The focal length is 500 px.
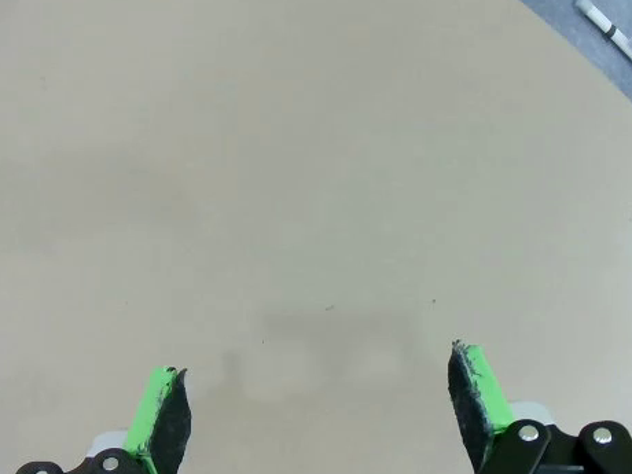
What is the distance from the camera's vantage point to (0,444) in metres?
0.23

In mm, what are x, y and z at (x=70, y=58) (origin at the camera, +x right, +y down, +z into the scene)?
(-150, -108, 263)

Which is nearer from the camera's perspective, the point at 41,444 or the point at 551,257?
the point at 41,444

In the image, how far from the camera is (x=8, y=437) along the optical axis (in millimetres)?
229

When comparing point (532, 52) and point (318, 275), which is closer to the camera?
point (318, 275)

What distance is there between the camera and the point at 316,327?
0.874ft

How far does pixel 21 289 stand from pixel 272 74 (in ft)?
0.63

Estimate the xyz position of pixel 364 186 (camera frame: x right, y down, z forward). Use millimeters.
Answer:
(28, -29, 281)

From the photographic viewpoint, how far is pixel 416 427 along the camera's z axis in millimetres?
268

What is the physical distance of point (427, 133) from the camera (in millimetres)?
293

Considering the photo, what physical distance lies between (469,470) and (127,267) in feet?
0.76

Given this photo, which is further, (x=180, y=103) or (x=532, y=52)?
(x=532, y=52)

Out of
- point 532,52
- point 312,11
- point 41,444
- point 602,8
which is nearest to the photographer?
point 41,444

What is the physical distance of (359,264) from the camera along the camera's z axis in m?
0.28

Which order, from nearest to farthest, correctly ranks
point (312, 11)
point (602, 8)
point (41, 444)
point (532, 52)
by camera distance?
point (41, 444) < point (312, 11) < point (532, 52) < point (602, 8)

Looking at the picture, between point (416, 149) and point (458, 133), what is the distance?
0.03m

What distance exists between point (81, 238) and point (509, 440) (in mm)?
236

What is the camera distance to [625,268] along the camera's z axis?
307 mm

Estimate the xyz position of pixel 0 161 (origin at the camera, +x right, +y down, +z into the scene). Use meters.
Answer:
(-0.185, -0.044, 0.248)

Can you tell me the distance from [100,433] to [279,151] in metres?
0.19

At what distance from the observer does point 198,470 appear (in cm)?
24.5

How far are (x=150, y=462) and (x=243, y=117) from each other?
214 millimetres

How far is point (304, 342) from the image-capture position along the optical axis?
0.866 ft
